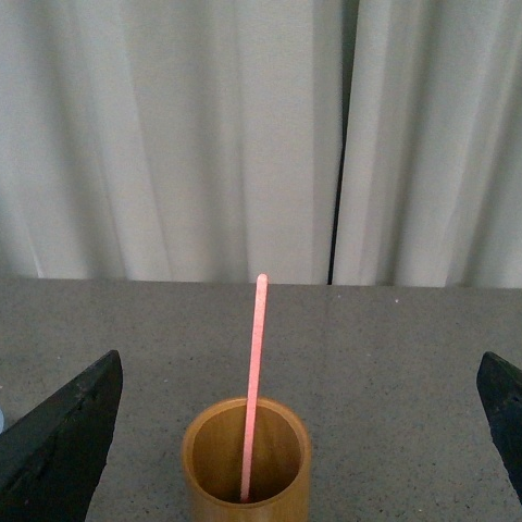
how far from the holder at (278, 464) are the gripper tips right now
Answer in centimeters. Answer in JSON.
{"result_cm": 23.3}
